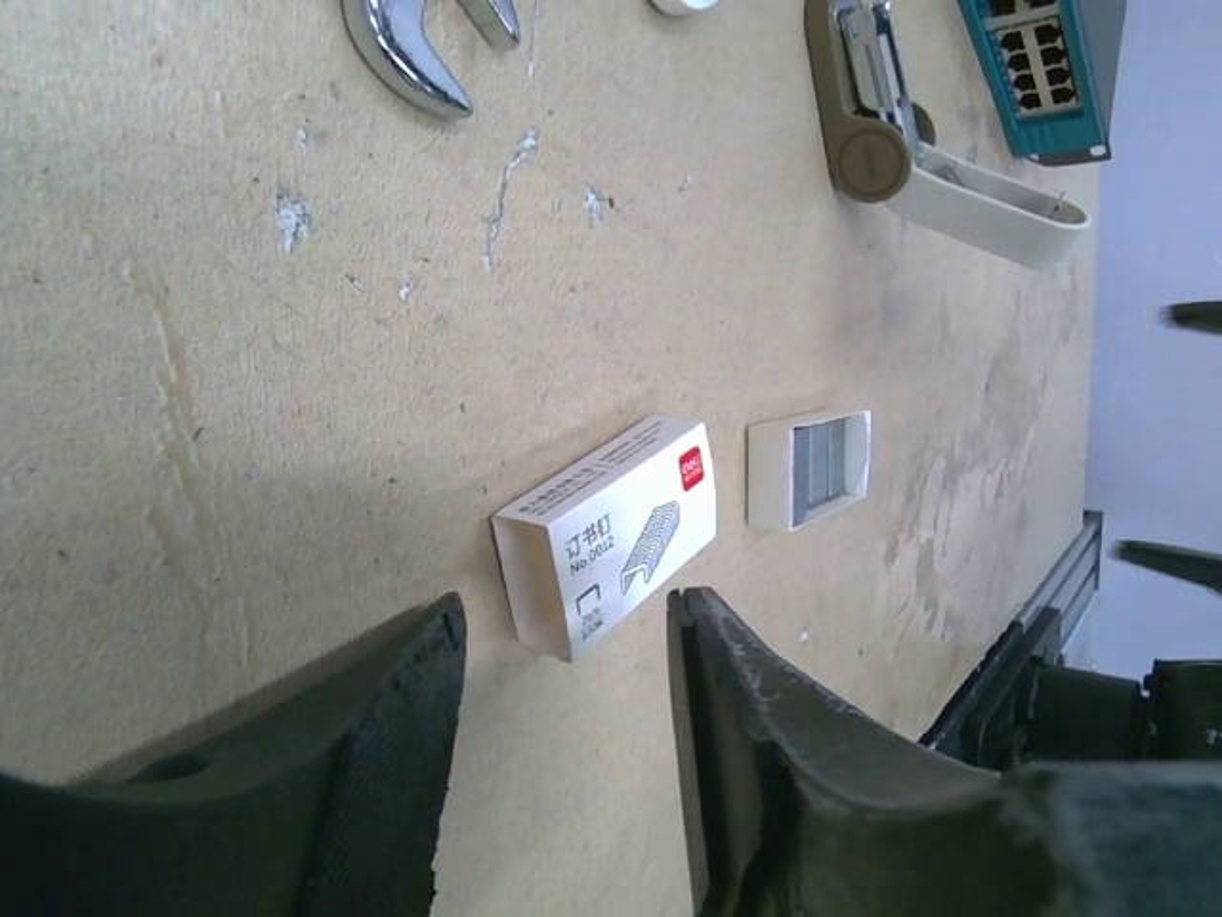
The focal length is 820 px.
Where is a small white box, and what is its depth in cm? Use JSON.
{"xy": [613, 524], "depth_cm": 16.3}
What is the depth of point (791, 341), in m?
0.252
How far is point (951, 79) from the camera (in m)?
0.349
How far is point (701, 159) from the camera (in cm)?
20.6
